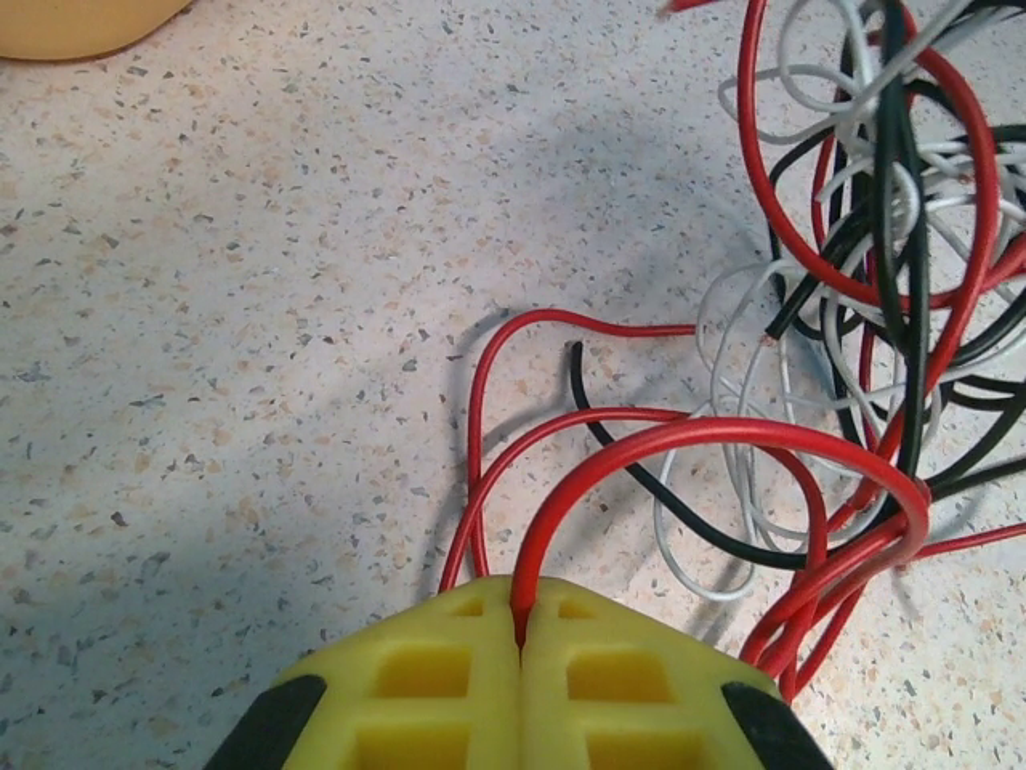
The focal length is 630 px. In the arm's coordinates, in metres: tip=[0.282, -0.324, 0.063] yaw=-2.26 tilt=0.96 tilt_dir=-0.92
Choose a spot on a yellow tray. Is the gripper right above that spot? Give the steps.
Yellow tray: pixel (52, 31)
Going straight down, the gripper lands at: (451, 637)
Error right in the image ~ -0.108 m
Error up in the image ~ 0.128 m
Image right, in the arm's axes = (cos(yaw), sin(yaw)) = (cos(-2.26), sin(-2.26)) = (-0.636, -0.772)
Image up, in the arm's axes = (-sin(yaw), cos(yaw)) = (0.772, -0.636)
Move = error right * image right + error up * image up = -0.108 * (-0.636, -0.772) + 0.128 * (0.772, -0.636) = (0.168, 0.002) m
New position = tip + move = (0.282, -0.324) + (0.168, 0.002) = (0.450, -0.322) m
Length of the move = sqrt(0.168**2 + 0.002**2) = 0.168 m
Lined up (within 0.02 m)? 0.168 >= 0.02, so no
